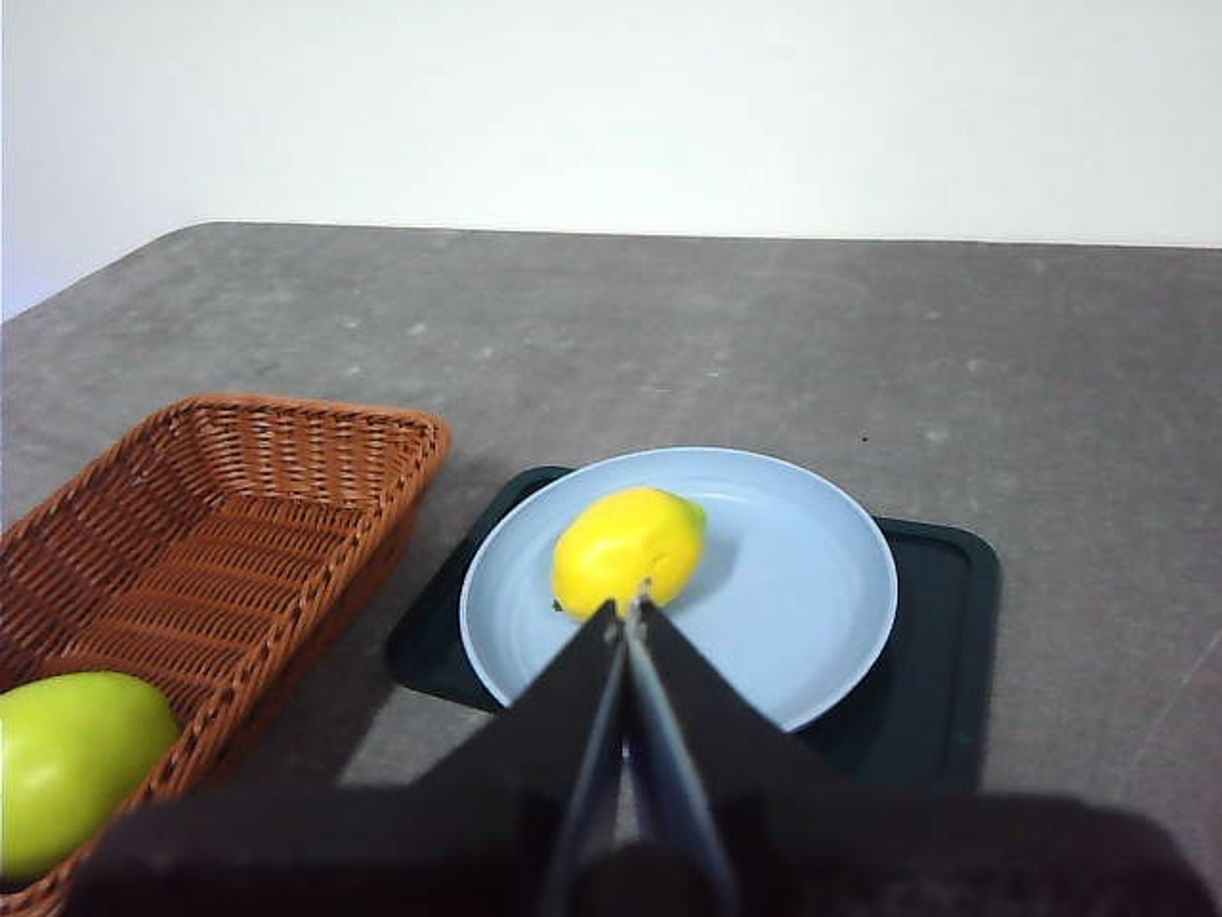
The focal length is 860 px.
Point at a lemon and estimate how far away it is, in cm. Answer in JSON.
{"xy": [638, 539], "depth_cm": 37.8}
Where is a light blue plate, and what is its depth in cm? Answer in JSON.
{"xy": [787, 606], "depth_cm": 40.1}
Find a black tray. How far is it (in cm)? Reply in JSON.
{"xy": [905, 726], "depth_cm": 34.7}
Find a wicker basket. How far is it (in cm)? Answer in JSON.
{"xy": [210, 553], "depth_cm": 48.9}
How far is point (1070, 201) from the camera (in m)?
0.655
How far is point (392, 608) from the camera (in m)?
0.443
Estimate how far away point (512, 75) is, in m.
0.748
